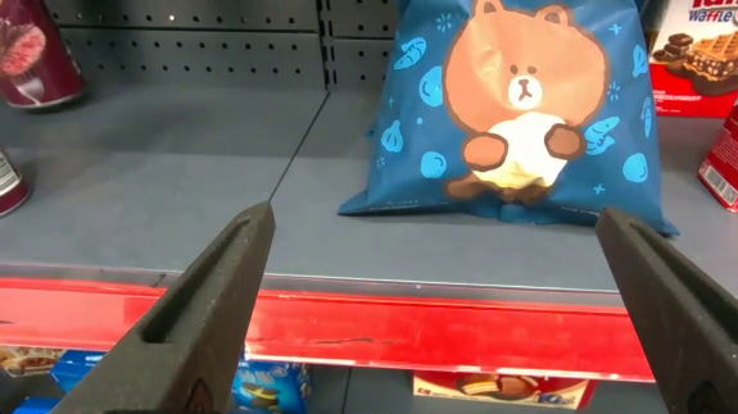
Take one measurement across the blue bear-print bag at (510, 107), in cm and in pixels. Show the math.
Physical size ≈ 16.3 cm
Edge pixels: (382, 100), (655, 117)
Size in pixels = √((655 - 382)² + (117 - 100)²) = 274 px
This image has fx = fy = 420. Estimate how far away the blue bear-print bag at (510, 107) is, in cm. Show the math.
Depth = focal length · physical size / size in pixels = 420 · 16.3 / 274 = 25.0 cm
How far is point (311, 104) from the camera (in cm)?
44.0
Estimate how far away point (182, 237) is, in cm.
26.4
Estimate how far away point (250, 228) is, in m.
0.106
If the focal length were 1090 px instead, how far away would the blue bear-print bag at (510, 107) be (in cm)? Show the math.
Depth = focal length · physical size / size in pixels = 1090 · 16.3 / 274 = 64.8 cm
